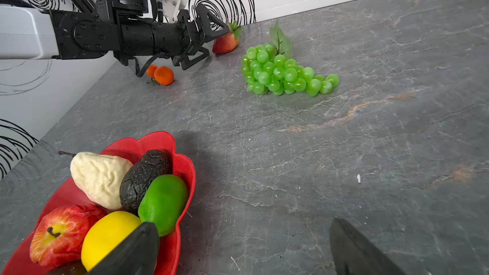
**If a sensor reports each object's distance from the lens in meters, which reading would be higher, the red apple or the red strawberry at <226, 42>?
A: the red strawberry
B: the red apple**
A

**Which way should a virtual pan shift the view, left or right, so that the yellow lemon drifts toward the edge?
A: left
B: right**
B

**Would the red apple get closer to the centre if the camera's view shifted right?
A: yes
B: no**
B

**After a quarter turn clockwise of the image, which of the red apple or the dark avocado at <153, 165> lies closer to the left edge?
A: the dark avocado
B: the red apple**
B

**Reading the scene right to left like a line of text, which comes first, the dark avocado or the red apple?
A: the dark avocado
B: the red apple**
A

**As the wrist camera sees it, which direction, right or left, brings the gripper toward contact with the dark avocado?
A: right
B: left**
B

